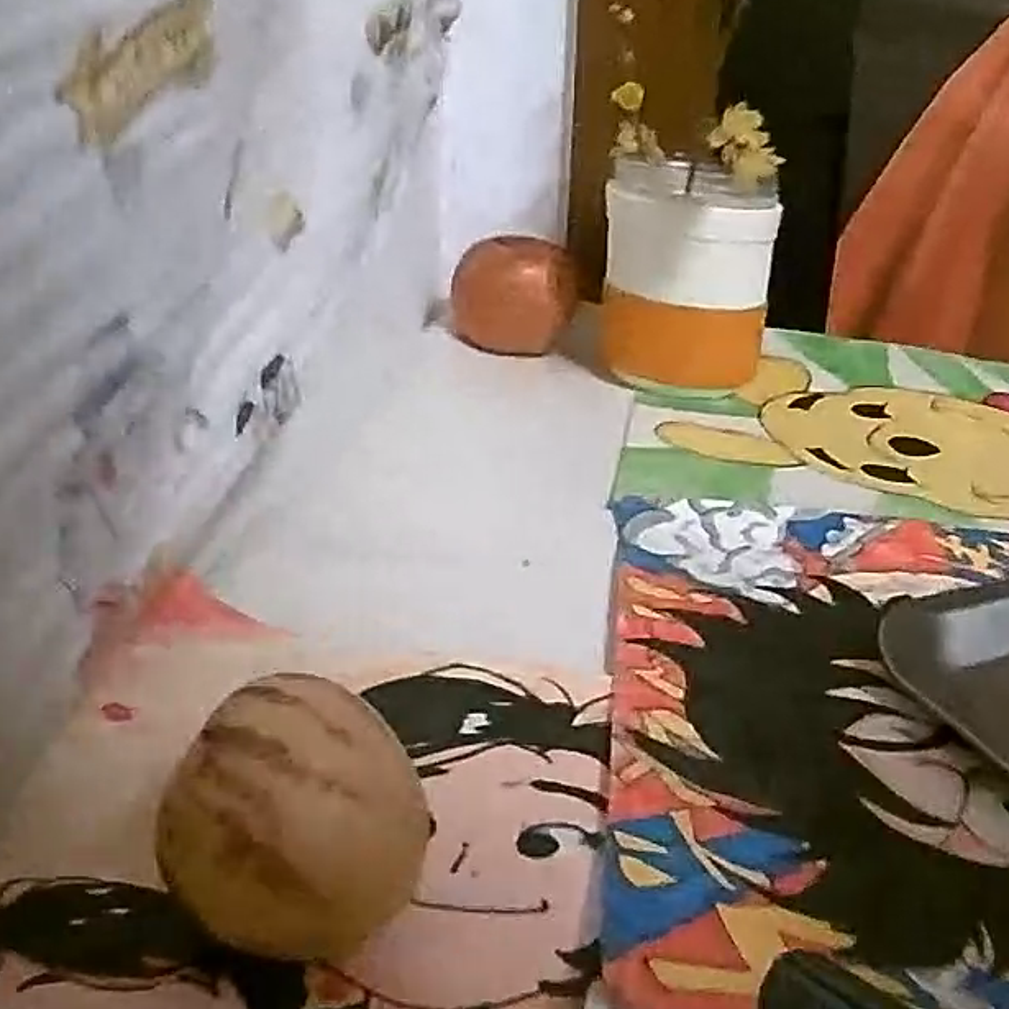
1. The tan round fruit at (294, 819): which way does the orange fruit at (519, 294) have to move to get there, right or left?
Left.
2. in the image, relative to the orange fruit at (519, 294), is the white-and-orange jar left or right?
Right.
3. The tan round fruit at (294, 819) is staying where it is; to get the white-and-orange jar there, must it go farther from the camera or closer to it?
Closer.
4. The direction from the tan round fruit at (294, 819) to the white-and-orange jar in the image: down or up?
Up.
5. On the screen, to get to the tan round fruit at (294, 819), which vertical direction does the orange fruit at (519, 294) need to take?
Down.
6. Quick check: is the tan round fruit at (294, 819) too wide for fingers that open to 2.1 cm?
Yes.
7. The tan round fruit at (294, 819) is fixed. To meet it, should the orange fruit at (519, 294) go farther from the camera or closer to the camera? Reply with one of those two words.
Closer.
